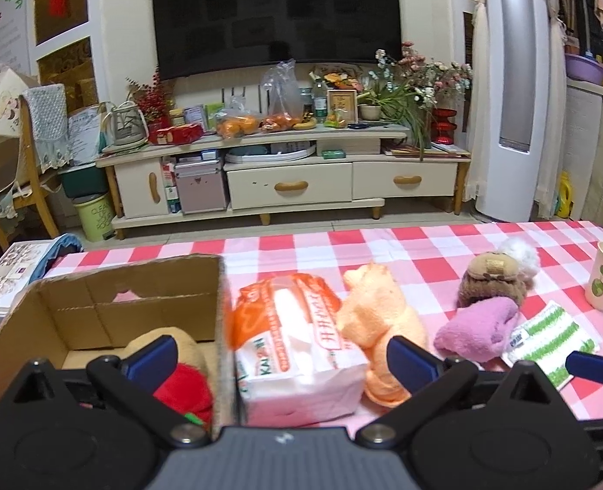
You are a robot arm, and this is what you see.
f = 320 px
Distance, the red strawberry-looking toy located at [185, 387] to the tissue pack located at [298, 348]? 8.1 cm
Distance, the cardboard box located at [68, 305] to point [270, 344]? 20.4 cm
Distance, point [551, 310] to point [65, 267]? 67.4 cm
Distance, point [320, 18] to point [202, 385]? 146.8 cm
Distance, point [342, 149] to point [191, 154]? 61.4 cm
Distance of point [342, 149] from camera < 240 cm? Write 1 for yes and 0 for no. 1
